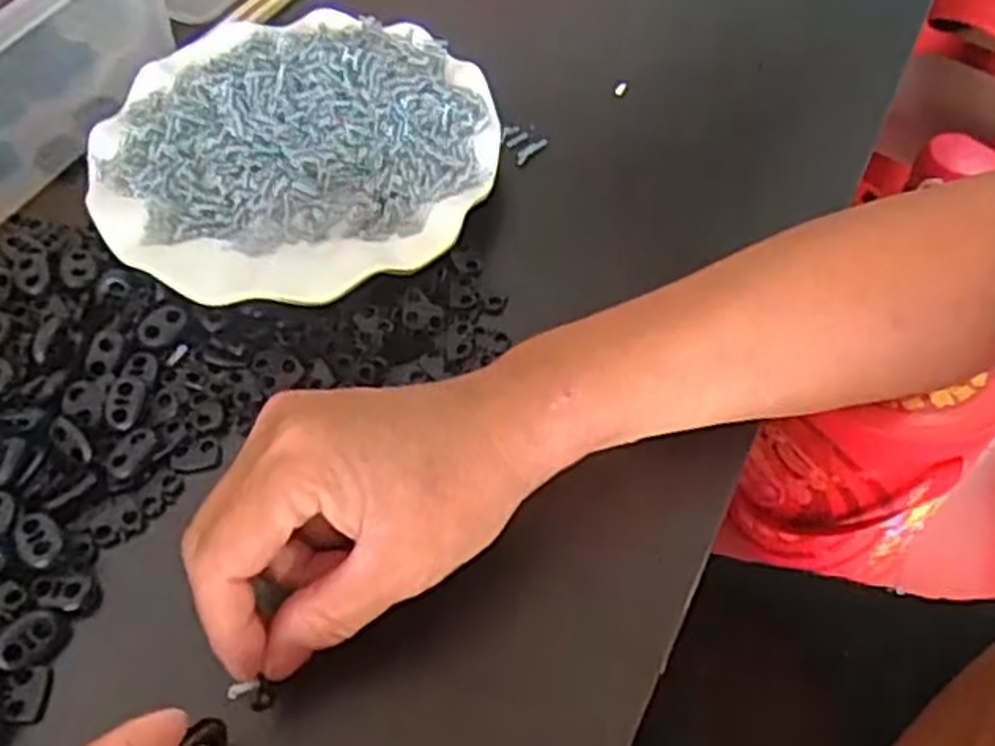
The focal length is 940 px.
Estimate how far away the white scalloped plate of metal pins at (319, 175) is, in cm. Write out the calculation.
Edge pixels: (87, 152), (500, 152)
True size ≈ 19.6 cm
Size in the image = 500 − 87 = 413 px
Distance = focal length × true size / size in the image = 940 × 19.6 / 413 = 44.6 cm
